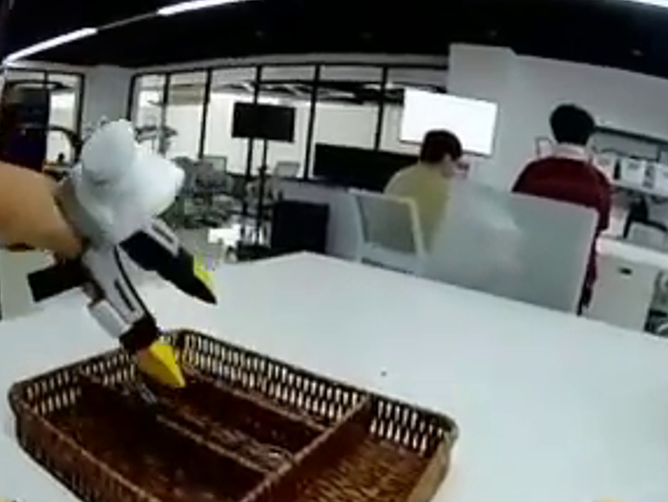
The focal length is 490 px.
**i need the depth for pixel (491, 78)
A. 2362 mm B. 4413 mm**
B.

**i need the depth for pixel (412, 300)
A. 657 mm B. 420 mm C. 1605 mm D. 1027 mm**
D.

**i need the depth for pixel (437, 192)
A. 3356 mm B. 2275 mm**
B.

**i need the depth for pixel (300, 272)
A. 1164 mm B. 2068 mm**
A.

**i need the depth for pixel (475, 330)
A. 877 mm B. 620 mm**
A.

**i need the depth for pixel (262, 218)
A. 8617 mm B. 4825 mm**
B.

